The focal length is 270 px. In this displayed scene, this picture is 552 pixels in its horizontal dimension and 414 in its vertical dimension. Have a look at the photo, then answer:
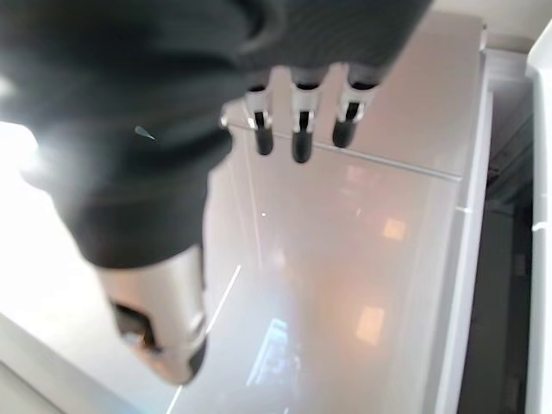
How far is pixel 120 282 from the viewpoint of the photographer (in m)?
0.07

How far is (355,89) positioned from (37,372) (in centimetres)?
40.2

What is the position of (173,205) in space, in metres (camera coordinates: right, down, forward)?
(-0.021, -0.003, 0.063)

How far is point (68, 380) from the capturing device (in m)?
0.29

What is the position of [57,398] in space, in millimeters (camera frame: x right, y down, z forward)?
(-214, 185, 277)

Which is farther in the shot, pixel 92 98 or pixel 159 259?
pixel 159 259

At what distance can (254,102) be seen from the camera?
149 millimetres

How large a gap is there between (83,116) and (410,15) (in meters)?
0.08

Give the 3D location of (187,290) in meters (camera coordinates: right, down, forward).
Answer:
(-0.022, 0.021, 0.079)

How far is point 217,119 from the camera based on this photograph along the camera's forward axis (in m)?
0.06

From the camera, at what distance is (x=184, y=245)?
72 millimetres

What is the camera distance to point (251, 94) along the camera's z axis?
0.466 feet

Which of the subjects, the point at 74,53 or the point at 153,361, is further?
the point at 153,361

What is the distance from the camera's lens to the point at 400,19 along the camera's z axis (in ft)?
0.22

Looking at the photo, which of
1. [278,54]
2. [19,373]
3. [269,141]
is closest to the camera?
[278,54]

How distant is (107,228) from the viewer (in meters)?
0.06

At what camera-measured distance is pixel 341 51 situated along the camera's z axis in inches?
2.76

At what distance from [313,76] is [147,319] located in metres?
0.12

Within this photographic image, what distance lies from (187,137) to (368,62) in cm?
5.8

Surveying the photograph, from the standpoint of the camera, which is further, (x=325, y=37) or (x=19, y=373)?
(x=19, y=373)

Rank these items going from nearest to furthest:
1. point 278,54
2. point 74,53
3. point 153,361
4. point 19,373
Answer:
point 74,53 → point 278,54 → point 153,361 → point 19,373

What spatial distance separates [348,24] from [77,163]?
0.220 ft
